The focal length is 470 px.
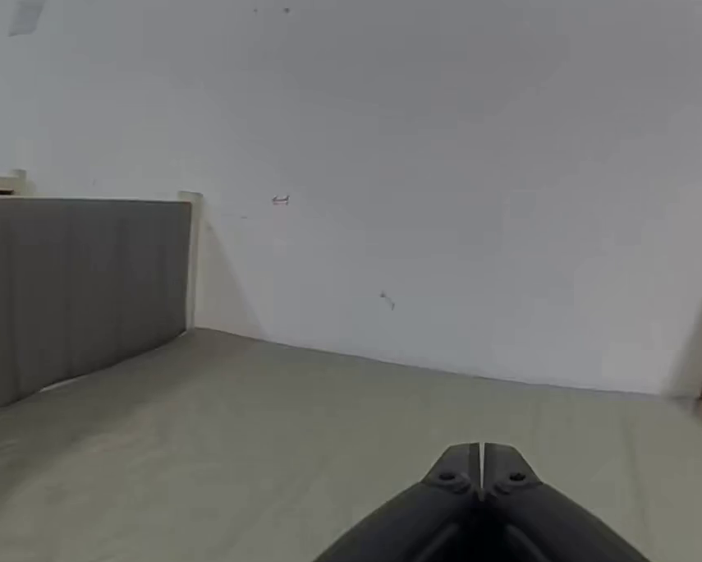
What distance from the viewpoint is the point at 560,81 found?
1.047m

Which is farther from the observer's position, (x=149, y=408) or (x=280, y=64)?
(x=280, y=64)

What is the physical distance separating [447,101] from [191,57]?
0.805 metres

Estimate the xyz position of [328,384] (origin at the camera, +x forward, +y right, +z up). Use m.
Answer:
(1.054, -0.058, -0.233)

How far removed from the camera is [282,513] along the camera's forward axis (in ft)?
1.917

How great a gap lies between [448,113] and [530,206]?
325mm

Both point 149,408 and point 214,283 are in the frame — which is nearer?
point 149,408

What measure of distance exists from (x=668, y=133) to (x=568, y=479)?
0.931 m

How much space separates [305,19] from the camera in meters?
1.202

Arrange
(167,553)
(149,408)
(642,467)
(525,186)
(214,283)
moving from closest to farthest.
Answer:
(167,553) < (642,467) < (149,408) < (525,186) < (214,283)

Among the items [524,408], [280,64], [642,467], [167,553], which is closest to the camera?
[167,553]

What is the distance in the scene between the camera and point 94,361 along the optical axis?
956 mm

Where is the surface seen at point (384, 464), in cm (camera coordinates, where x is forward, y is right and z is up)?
(73.0, 4.3, -29.9)

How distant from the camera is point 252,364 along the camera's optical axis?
3.736 ft

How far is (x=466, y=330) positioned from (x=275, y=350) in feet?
1.689

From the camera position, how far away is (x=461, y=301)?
3.918 feet

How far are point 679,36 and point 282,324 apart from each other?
1.391 meters

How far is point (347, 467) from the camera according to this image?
712 mm

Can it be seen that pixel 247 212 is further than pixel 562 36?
Yes

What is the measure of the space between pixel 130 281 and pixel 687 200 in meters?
1.436

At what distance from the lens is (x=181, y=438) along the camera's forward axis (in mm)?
748

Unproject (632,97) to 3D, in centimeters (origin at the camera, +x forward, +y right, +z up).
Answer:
(99.9, 71.9, 48.9)

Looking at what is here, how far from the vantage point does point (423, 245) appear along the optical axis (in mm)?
1200
